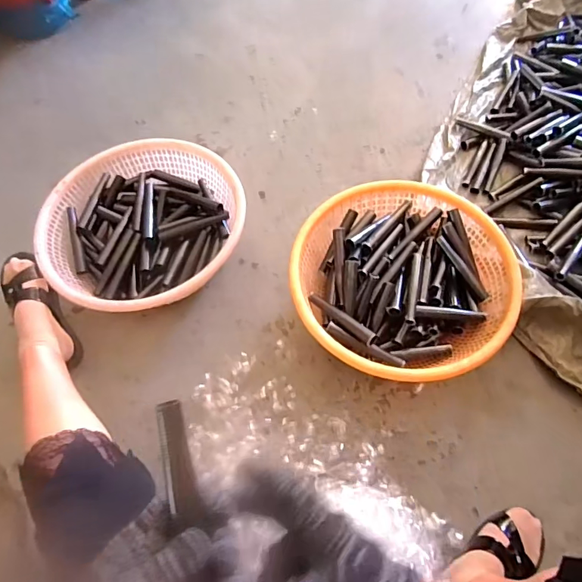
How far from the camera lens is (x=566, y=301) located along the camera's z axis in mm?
784

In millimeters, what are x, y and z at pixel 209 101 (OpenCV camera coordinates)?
(-221, -516, 1187)

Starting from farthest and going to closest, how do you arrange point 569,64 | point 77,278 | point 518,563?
point 569,64, point 77,278, point 518,563

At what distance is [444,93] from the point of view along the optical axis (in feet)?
3.776

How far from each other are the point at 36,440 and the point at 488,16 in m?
1.547

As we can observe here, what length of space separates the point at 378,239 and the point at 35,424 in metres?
0.647

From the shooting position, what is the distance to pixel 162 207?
963 mm

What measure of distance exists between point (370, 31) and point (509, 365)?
108.1cm

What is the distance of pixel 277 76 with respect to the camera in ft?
4.034

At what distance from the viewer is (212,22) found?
138.6cm

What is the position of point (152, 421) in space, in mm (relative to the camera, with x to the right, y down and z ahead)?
(-252, 237, 829)

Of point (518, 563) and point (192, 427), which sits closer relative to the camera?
point (518, 563)

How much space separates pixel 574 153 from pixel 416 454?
740 mm

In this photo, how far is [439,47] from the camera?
1.243 m

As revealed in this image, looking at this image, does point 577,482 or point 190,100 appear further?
point 190,100

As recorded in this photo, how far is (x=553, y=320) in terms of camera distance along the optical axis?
801mm

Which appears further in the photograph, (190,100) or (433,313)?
(190,100)

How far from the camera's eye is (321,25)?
1.354m

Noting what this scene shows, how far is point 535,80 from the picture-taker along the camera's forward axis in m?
1.049

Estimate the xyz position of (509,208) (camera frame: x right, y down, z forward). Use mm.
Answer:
(500, -188, 983)

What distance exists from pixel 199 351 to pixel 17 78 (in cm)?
98.3

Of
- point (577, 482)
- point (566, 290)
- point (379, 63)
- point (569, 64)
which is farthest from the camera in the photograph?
point (379, 63)

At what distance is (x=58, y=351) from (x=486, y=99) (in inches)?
45.04
